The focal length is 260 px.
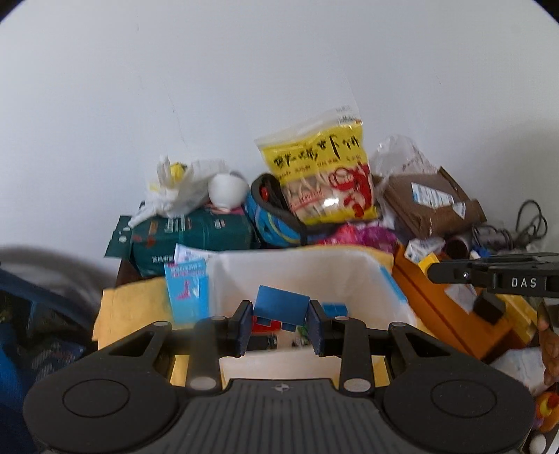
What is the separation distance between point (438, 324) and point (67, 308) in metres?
0.93

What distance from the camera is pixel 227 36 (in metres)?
0.45

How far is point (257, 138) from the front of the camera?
60.8 cm

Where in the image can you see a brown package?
(430,203)

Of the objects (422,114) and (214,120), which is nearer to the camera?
(214,120)

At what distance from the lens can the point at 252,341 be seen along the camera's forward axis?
40.3 centimetres

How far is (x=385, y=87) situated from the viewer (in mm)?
608

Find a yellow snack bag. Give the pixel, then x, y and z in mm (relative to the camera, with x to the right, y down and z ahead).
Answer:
[325, 175], at (110, -173, 591)

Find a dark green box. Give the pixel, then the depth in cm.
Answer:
(196, 234), 52.2 cm

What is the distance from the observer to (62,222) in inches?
22.35

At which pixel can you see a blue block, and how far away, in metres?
(282,305), 0.151 metres

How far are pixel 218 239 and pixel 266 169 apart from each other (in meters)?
0.26

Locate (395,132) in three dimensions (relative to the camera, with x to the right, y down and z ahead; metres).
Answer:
(0.365, -0.362, 0.700)

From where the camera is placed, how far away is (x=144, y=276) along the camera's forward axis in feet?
1.73

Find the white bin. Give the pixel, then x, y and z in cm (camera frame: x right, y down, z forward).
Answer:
(367, 276), at (15.2, 4.8, 42.8)

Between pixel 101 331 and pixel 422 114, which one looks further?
pixel 422 114

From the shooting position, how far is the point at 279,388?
60mm

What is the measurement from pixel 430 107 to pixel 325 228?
23.24 inches

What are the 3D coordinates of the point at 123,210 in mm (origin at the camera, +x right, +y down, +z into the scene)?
(-426, -104, 621)

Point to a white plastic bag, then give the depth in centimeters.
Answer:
(178, 192), 48.8 centimeters

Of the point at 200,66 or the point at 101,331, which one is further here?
the point at 200,66

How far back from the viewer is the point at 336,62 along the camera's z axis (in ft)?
1.77

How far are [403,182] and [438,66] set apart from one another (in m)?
0.48
